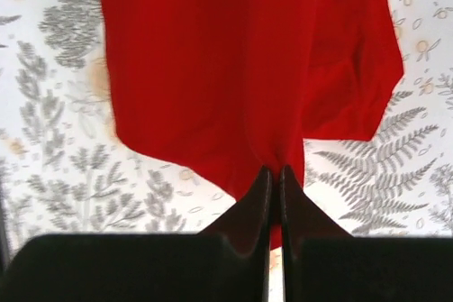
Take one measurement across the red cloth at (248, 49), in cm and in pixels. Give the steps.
Real size ≈ 22.0 cm
Edges: (106, 55), (396, 43)
Size in the image = √((396 − 106)² + (55 − 43)²) = 290 px
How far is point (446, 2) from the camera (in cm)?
25.9
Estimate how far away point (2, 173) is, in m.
0.311
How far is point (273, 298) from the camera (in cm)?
8.0
